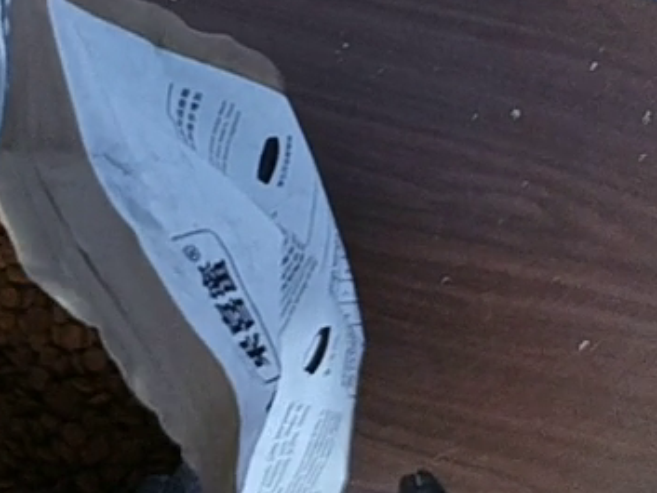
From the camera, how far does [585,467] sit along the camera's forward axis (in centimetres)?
38.2

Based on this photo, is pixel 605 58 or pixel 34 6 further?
pixel 605 58

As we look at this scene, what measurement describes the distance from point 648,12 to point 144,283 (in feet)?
1.710

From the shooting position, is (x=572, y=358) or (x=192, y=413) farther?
(x=572, y=358)

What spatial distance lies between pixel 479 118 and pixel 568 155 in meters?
0.072

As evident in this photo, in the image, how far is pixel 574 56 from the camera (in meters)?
0.461

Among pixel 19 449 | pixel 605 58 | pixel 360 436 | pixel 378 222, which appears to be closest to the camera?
pixel 19 449

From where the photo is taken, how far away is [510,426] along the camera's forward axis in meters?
0.388

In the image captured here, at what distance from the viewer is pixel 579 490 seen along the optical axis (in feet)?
1.240

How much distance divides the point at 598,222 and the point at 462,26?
0.181m

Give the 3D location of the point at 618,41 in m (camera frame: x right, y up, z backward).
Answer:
(0.244, 0.162, -0.467)

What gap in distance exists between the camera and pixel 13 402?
0.627 ft

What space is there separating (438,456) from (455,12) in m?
0.328

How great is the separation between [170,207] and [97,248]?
34 mm

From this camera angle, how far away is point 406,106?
17.46 inches

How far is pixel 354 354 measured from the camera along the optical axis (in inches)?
10.05

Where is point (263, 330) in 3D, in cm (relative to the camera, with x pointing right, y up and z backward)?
(-1.6, -2.1, -15.5)

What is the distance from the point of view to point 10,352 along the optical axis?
0.643ft

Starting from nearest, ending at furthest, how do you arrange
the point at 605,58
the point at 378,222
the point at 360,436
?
1. the point at 360,436
2. the point at 378,222
3. the point at 605,58

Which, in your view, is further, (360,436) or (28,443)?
(360,436)

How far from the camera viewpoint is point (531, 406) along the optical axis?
1.287 ft

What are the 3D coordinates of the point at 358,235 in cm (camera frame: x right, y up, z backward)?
(2.0, 0.7, -41.8)

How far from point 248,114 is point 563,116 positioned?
0.309m
